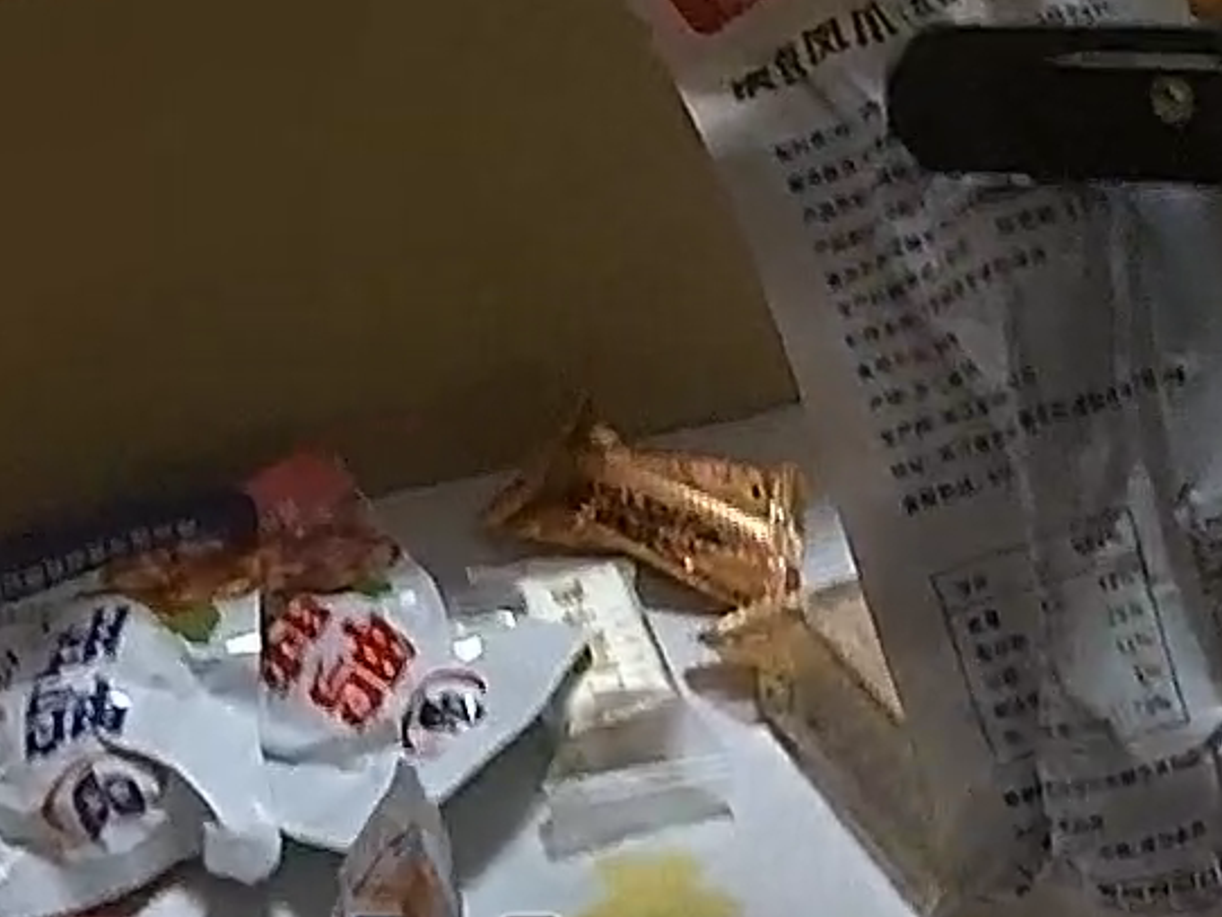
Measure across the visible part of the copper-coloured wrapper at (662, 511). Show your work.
Real span ≈ 5.7 cm
Edge pixels: (522, 475), (800, 547)
Apparent span = √((800 - 522)² + (547 - 475)²) = 287 px
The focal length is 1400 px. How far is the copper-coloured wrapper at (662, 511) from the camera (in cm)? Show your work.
Distance from the camera = focal length × real span / apparent span = 1400 × 5.7 / 287 = 27.8 cm
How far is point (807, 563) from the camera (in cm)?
28.0
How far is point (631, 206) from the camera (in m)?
0.264
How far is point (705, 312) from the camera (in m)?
0.292
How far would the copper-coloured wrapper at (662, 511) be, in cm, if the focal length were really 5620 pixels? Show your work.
Distance from the camera = focal length × real span / apparent span = 5620 × 5.7 / 287 = 111.6 cm
